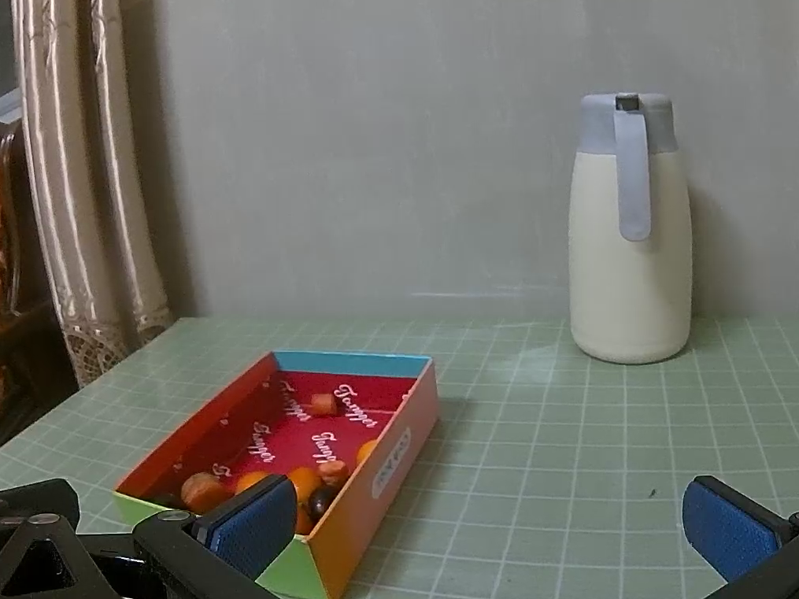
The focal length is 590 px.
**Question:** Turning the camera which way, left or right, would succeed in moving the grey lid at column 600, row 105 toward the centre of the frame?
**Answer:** Right

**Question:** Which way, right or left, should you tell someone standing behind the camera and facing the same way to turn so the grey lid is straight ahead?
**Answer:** Right

